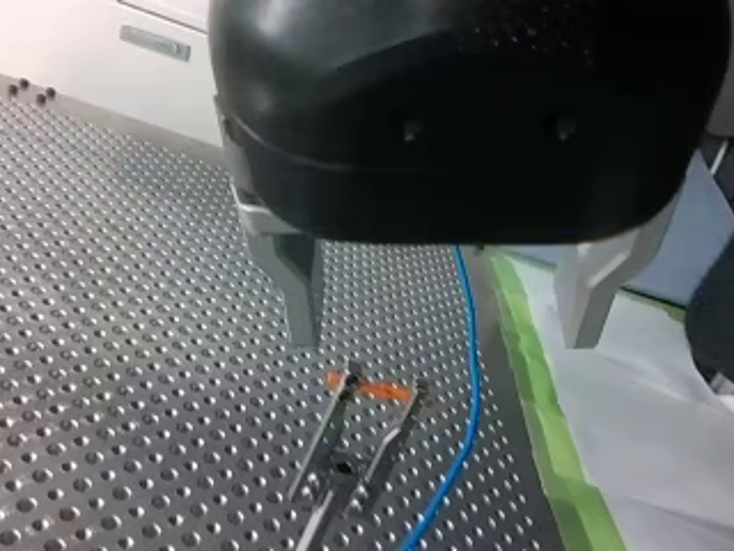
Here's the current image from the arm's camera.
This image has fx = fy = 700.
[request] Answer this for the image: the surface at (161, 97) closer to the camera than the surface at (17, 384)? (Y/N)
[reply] N
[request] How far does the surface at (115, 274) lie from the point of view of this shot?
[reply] 53.9 centimeters
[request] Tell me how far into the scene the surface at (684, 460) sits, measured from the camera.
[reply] 61.8 centimeters
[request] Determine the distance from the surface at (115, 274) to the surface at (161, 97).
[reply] 56.6 centimeters
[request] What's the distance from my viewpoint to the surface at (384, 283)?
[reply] 68.6 centimeters
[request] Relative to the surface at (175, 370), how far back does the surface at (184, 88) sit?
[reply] 63.1 centimeters
